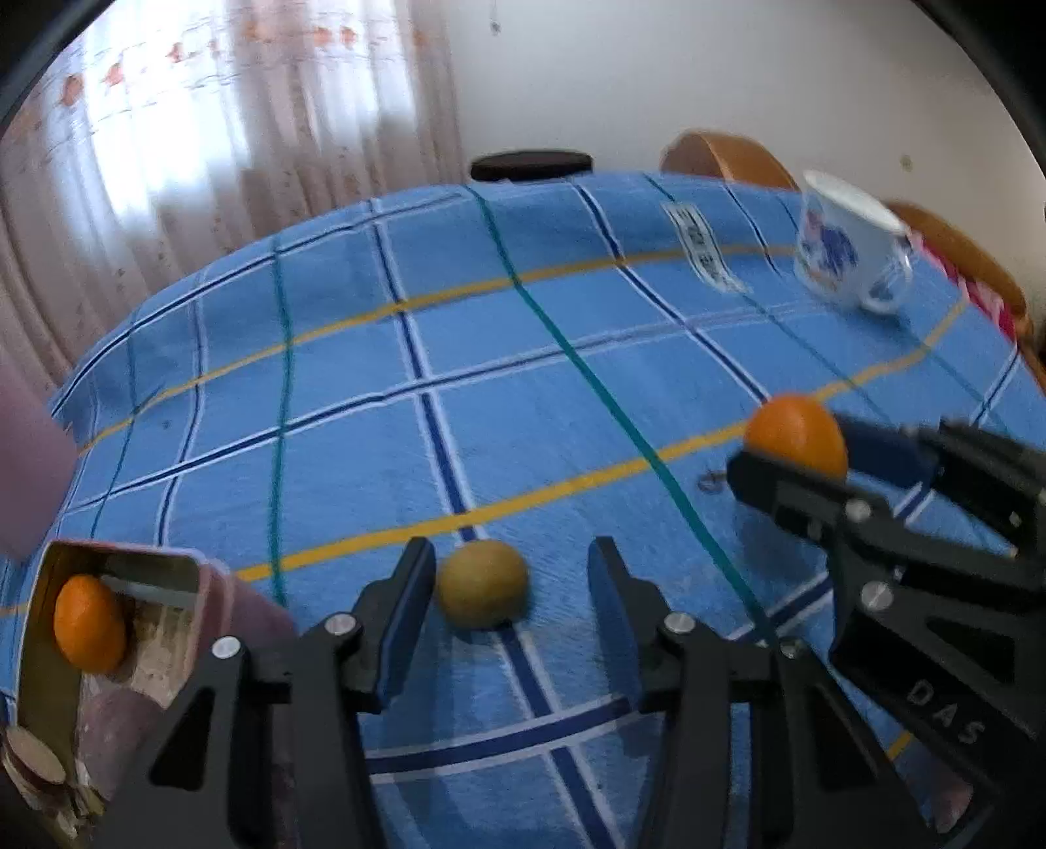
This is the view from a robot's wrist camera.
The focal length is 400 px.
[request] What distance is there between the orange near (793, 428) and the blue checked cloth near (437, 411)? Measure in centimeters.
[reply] It's about 14.3 centimeters.
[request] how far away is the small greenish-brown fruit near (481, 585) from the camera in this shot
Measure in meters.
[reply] The camera is 0.106 meters from the small greenish-brown fruit near (481, 585).
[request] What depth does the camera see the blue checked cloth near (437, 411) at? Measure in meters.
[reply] Its depth is about 0.179 meters.
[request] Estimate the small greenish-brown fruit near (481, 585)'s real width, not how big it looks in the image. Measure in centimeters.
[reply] Something like 2.7 centimeters.
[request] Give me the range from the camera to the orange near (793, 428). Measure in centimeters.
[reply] It's 9.6 centimeters away.
